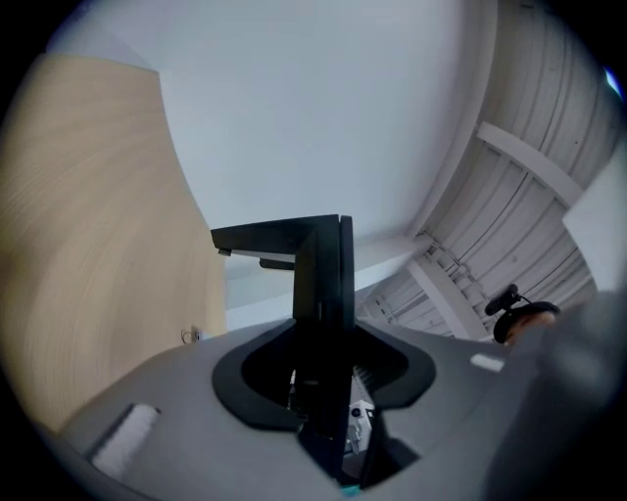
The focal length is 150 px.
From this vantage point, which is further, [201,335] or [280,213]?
[280,213]

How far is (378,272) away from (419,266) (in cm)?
60.3

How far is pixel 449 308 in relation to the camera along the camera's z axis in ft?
4.02

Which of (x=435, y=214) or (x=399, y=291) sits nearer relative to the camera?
(x=435, y=214)

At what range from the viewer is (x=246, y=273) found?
1.11 meters

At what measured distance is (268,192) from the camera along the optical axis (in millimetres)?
718

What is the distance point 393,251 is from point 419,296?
4.070 ft

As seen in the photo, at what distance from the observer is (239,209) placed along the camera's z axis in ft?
2.36

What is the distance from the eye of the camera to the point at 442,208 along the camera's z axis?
1284mm

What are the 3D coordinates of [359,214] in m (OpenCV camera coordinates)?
(0.326, -0.268, 1.104)

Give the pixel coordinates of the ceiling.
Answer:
(529, 226)

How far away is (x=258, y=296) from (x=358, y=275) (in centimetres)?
87.3

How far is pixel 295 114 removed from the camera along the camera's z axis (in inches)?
19.23

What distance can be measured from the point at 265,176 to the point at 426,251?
208.9 cm

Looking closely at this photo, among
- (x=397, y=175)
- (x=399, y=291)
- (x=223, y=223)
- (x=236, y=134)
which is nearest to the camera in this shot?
(x=236, y=134)

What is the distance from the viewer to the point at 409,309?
7.382ft

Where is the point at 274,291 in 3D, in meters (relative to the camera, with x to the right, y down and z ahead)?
(-0.318, 0.318, 1.070)

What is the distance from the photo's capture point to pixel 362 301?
3057 millimetres
